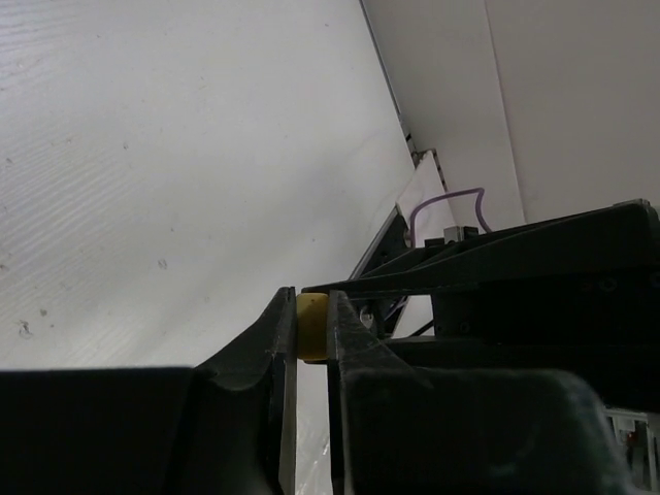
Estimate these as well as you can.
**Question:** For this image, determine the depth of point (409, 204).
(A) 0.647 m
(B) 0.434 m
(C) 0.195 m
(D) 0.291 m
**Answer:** (A)

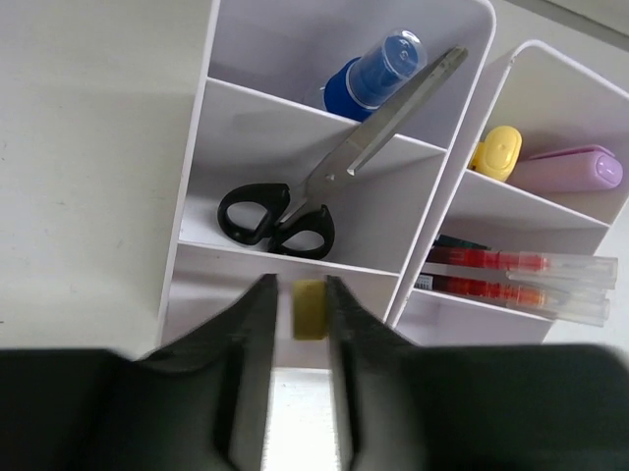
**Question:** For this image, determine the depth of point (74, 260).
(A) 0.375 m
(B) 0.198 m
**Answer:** (B)

